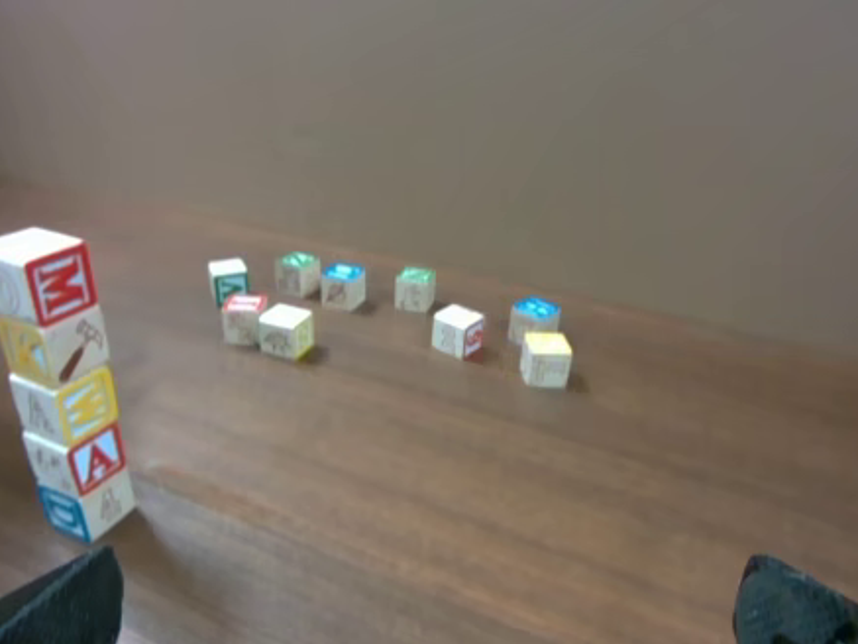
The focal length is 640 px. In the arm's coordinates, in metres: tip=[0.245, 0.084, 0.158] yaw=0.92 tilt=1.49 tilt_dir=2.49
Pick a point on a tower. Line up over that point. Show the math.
Tower: pixel (57, 383)
Spot straight below the gripper: below the image
Error right in the image ≈ -0.157 m
Error up in the image ≈ 0.165 m
Image right, in the arm's axes = (cos(yaw), sin(yaw)) = (cos(0.92), sin(0.92)) = (0.606, 0.796)
Image up, in the arm's axes = (-sin(yaw), cos(yaw)) = (-0.796, 0.606)
Move = error right * image right + error up * image up = -0.157 * (0.606, 0.796) + 0.165 * (-0.796, 0.606) = (-0.226, -0.025) m
Goal = tip + move = (0.245, 0.084) + (-0.226, -0.025) = (0.019, 0.059) m
Distance to move = sqrt((-0.226)^2 + (-0.025)^2) = 0.227 m
Lined up before the move (within 0.02 m)? 0.227 >= 0.02, so no
